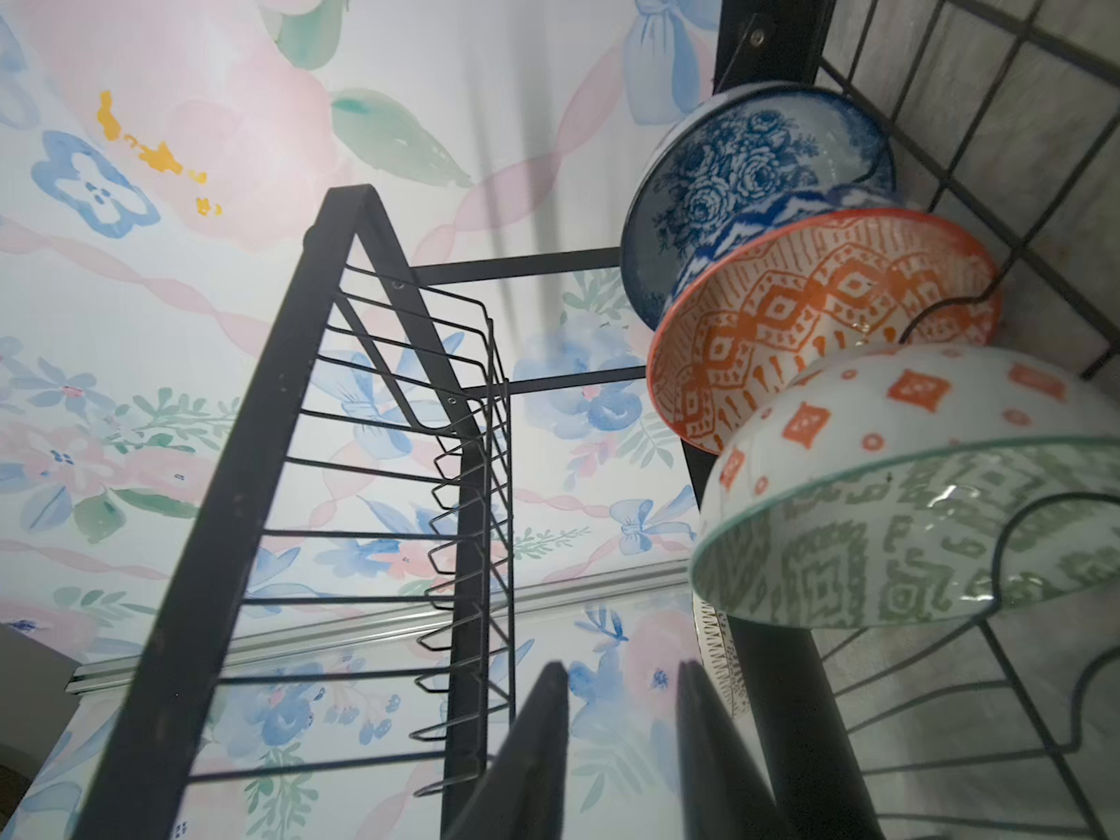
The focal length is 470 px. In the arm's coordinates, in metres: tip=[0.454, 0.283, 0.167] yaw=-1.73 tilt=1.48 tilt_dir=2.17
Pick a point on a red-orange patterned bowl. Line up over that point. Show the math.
Red-orange patterned bowl: at (832, 281)
Where the gripper would land: (616, 690)
Gap right in the image ≈ -0.119 m (measured parallel to the ground, though from here the point appears right of the landing spot)
Gap up in the image ≈ -0.055 m (measured parallel to the ground, though from here the point appears above the landing spot)
Image right, in the arm's axes = (cos(yaw), sin(yaw)) = (cos(-1.73), sin(-1.73)) = (-0.159, -0.987)
Image up, in the arm's axes = (-sin(yaw), cos(yaw)) = (0.987, -0.159)
Move = gap right × image right + gap up × image up = -0.119 × (-0.159, -0.987) + (-0.055) × (0.987, -0.159) = (-0.035, 0.126) m
Goal = tip + move = (0.454, 0.283) + (-0.035, 0.126) = (0.419, 0.409) m
Length of the move = √((-0.035)² + 0.126²) = 0.131 m
Lined up to begin with (within 0.02 m)? 0.131 ≥ 0.02, so no
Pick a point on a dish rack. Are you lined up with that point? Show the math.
Dish rack: at (771, 36)
Where the gripper would land: (616, 690)
Gap right in the image ≈ -0.218 m (measured parallel to the ground, though from here the point appears right of the landing spot)
Gap up in the image ≈ -0.029 m (measured parallel to the ground, though from here the point appears above the landing spot)
Image right, in the arm's axes = (cos(yaw), sin(yaw)) = (cos(-1.73), sin(-1.73)) = (-0.159, -0.987)
Image up, in the arm's axes = (-sin(yaw), cos(yaw)) = (0.987, -0.159)
Move = gap right × image right + gap up × image up = -0.218 × (-0.159, -0.987) + (-0.029) × (0.987, -0.159) = (0.006, 0.220) m
Goal = tip + move = (0.454, 0.283) + (0.006, 0.220) = (0.460, 0.503) m
Length of the move = √(0.006² + 0.220²) = 0.220 m
Lined up (within 0.02 m)? 0.220 ≥ 0.02, so no
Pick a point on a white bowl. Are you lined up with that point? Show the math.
White bowl: at (841, 509)
Where the gripper would land: (616, 690)
Gap right in the image ≈ -0.037 m (measured parallel to the ground, though from here the point appears right of the landing spot)
Gap up in the image ≈ -0.075 m (measured parallel to the ground, though from here the point appears above the landing spot)
Image right, in the arm's axes = (cos(yaw), sin(yaw)) = (cos(-1.73), sin(-1.73)) = (-0.159, -0.987)
Image up, in the arm's axes = (-sin(yaw), cos(yaw)) = (0.987, -0.159)
Move = gap right × image right + gap up × image up = -0.037 × (-0.159, -0.987) + (-0.075) × (0.987, -0.159) = (-0.068, 0.048) m
Goal = tip + move = (0.454, 0.283) + (-0.068, 0.048) = (0.386, 0.331) m
Length of the move = √((-0.068)² + 0.048²) = 0.083 m
Lined up (within 0.02 m)? 0.083 ≥ 0.02, so no
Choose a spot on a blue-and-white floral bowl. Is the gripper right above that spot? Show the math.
Blue-and-white floral bowl: at (785, 138)
Where the gripper would land: (616, 690)
Gap right in the image ≈ -0.174 m (measured parallel to the ground, though from here the point appears right of the landing spot)
Gap up in the image ≈ -0.038 m (measured parallel to the ground, though from here the point appears above the landing spot)
Image right, in the arm's axes = (cos(yaw), sin(yaw)) = (cos(-1.73), sin(-1.73)) = (-0.159, -0.987)
Image up, in the arm's axes = (-sin(yaw), cos(yaw)) = (0.987, -0.159)
Move = gap right × image right + gap up × image up = -0.174 × (-0.159, -0.987) + (-0.038) × (0.987, -0.159) = (-0.010, 0.178) m
Goal = tip + move = (0.454, 0.283) + (-0.010, 0.178) = (0.444, 0.461) m
Length of the move = √((-0.010)² + 0.178²) = 0.178 m
Lined up (within 0.02 m)? 0.178 ≥ 0.02, so no
